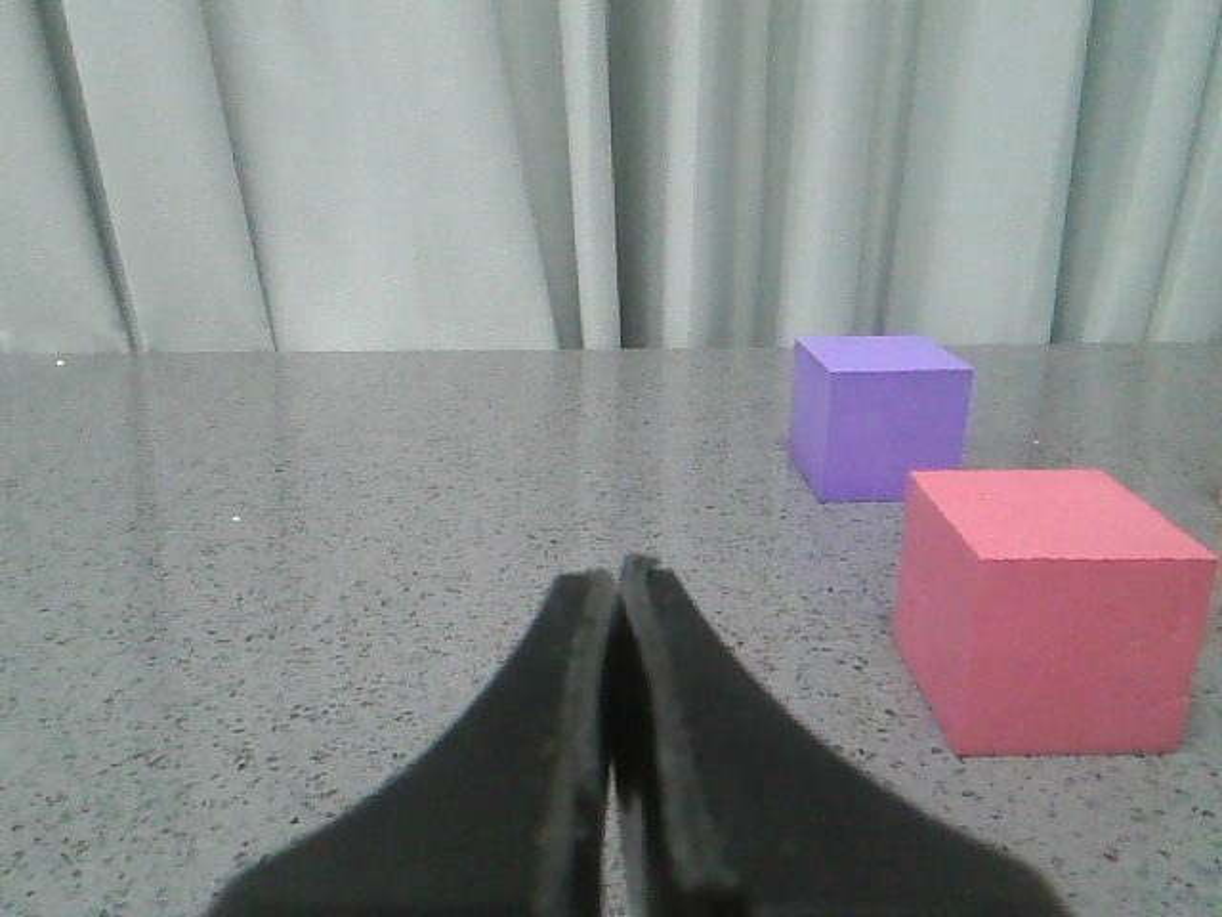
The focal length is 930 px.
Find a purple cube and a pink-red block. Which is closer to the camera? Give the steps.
Purple cube: pixel (881, 402), depth ~ 39.5 cm
Pink-red block: pixel (1054, 606), depth ~ 23.8 cm
Depths: 23.8 < 39.5
Closer: pink-red block
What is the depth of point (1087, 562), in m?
0.234
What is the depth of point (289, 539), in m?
0.378
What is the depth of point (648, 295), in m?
0.684
